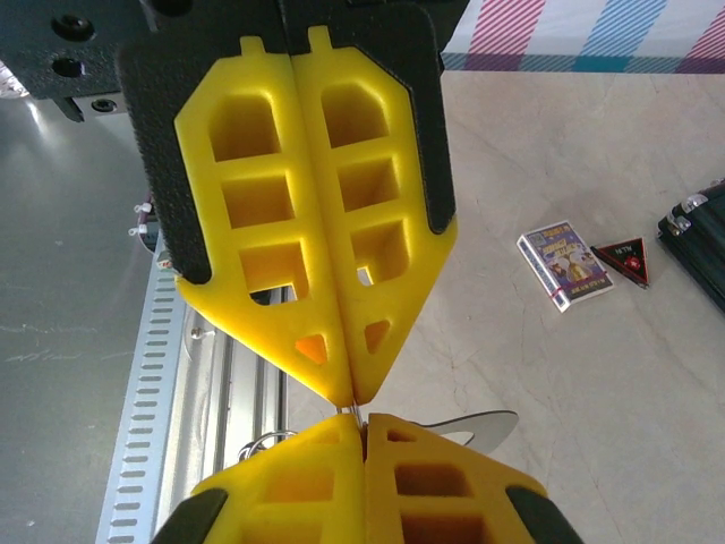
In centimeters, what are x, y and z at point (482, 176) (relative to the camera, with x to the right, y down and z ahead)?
(14.7, -11.5, 52.5)

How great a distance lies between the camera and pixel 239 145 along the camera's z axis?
7.7 cm

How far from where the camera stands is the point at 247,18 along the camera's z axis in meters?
0.071

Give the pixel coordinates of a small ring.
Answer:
(258, 441)

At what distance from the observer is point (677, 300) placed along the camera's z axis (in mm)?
454

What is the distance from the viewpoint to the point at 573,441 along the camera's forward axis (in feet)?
1.246

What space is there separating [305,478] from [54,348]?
41.6 centimetres

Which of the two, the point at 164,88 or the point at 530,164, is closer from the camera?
the point at 164,88

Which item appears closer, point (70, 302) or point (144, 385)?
point (144, 385)

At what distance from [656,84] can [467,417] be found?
57.8cm

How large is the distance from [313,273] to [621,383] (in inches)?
16.85

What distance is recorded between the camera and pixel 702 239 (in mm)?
430

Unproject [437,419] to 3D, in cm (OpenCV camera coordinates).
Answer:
(7.0, 12.6, 38.3)

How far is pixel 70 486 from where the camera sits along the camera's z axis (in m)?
0.342

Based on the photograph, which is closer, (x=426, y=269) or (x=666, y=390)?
(x=426, y=269)

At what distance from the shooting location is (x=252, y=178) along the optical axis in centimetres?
7.2

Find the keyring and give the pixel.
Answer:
[482,425]

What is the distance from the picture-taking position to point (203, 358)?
397 millimetres

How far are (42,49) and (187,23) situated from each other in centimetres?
3.2
